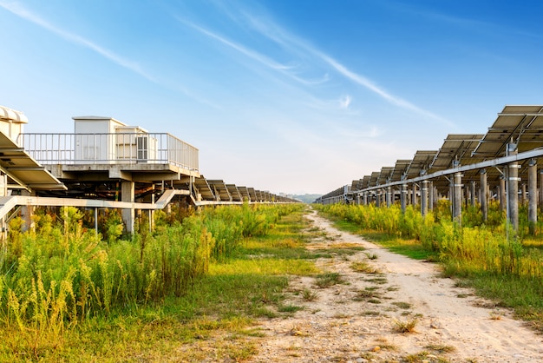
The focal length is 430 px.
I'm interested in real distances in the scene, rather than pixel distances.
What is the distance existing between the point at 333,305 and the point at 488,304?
226 cm

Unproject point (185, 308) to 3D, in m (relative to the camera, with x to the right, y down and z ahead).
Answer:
(-1.18, 1.74, 5.89)

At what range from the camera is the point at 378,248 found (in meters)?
13.5

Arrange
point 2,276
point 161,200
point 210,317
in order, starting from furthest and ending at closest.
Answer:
1. point 161,200
2. point 210,317
3. point 2,276

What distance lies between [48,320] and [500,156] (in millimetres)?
16192

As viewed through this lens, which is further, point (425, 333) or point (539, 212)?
point (539, 212)

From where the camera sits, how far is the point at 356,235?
18328mm

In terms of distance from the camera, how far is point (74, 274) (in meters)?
5.17

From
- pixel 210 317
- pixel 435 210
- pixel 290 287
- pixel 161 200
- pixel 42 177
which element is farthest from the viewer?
pixel 435 210

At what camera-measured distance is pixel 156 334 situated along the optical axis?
4.79 meters

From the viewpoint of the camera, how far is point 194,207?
22.1m

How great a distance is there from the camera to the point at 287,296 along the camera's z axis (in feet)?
22.2

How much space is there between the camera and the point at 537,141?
1426cm

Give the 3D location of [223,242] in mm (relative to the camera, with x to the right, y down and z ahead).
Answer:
(-1181, 1500, 10516)

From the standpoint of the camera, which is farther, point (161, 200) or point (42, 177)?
point (161, 200)

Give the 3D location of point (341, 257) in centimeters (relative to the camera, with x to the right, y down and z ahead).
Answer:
(187, 203, 1148)

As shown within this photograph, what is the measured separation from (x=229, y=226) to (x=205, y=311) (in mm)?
6933

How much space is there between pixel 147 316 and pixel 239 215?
10518mm

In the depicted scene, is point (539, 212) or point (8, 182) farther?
point (539, 212)

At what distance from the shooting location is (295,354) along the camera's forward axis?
13.9ft

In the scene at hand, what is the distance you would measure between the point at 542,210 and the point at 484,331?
1953cm

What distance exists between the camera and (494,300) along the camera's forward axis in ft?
21.2

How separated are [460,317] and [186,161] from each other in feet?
45.6
